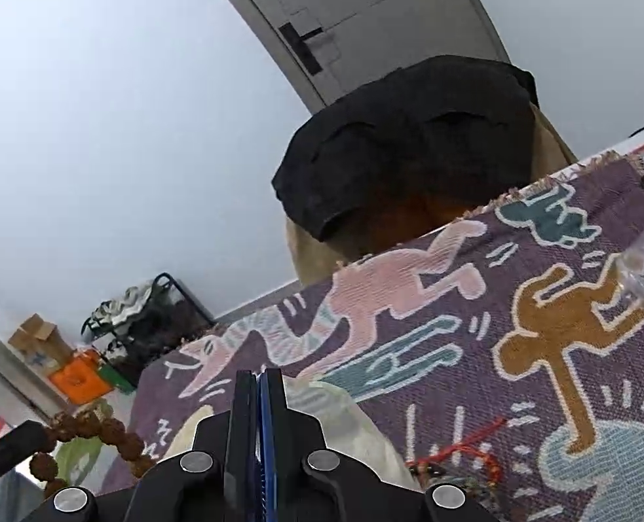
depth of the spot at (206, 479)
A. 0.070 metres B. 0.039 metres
A. 0.070 metres

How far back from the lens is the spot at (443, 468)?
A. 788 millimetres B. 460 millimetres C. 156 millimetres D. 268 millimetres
D. 268 millimetres

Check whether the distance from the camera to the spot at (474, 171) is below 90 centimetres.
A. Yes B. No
A. Yes

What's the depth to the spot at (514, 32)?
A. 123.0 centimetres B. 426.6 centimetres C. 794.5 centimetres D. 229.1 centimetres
A. 123.0 centimetres

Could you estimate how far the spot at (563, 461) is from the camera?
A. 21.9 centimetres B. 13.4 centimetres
A. 21.9 centimetres

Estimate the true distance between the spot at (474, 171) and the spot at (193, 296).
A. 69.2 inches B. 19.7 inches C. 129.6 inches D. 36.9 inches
A. 69.2 inches

